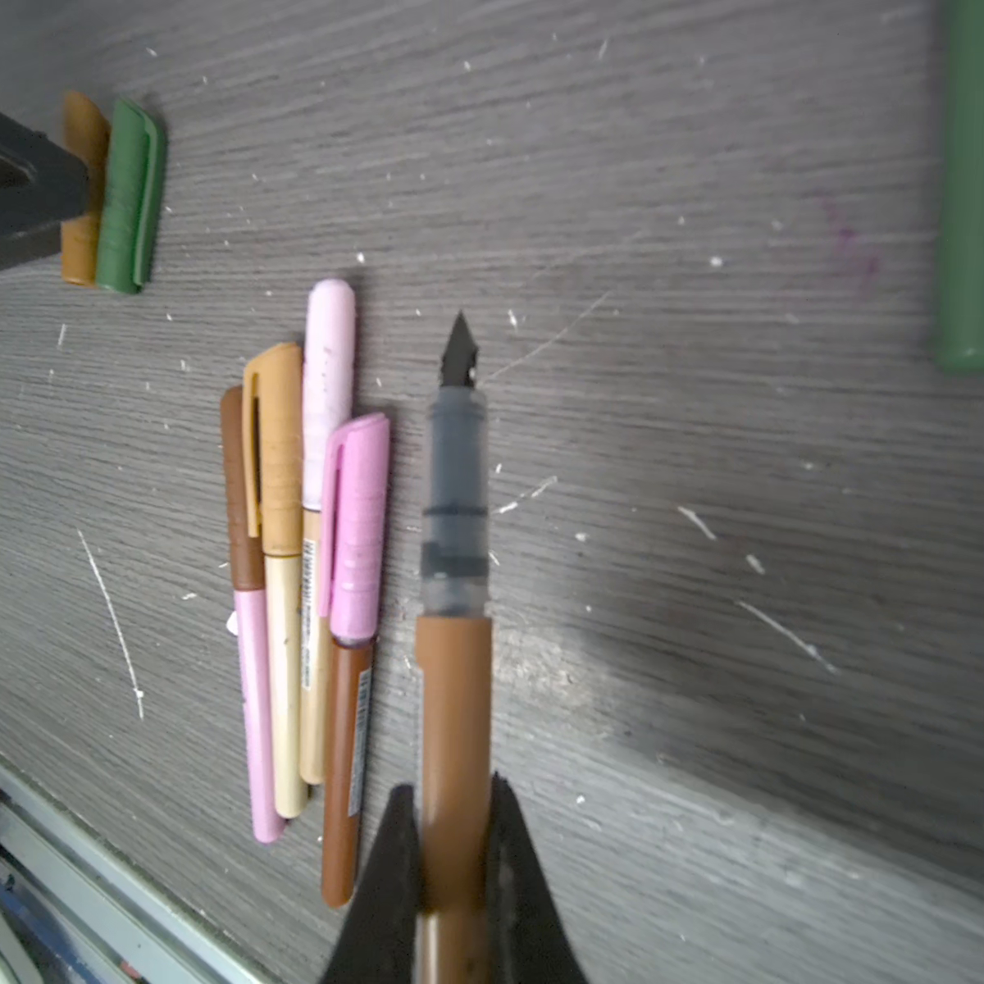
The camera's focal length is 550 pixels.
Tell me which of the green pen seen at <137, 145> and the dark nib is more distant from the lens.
The green pen is deeper.

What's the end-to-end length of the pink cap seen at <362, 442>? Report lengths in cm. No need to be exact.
6 centimetres or so.

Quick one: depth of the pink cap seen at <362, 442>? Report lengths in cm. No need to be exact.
Somewhere near 14 centimetres.

